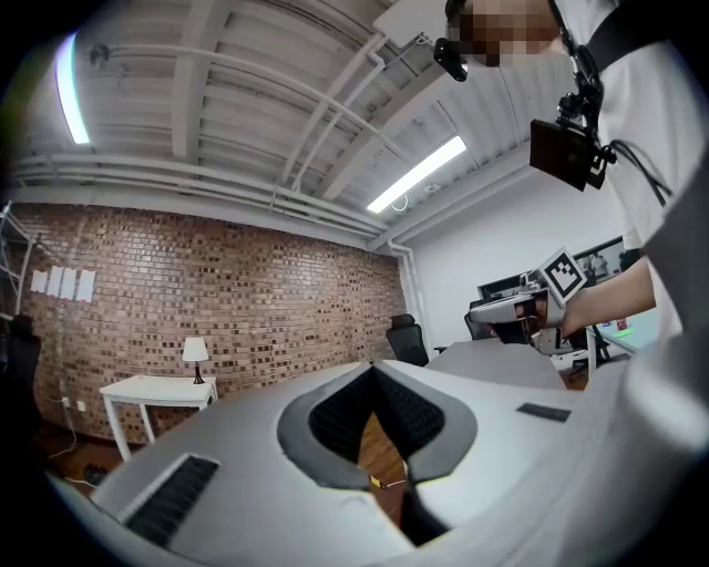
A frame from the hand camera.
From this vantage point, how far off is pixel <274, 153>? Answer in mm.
1373 mm

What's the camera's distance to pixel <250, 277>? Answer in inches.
60.1 in

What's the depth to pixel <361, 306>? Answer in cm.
237.0 cm

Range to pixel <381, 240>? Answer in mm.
2572 mm

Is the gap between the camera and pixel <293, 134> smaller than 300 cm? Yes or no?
yes

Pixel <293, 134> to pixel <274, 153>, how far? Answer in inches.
12.0 in

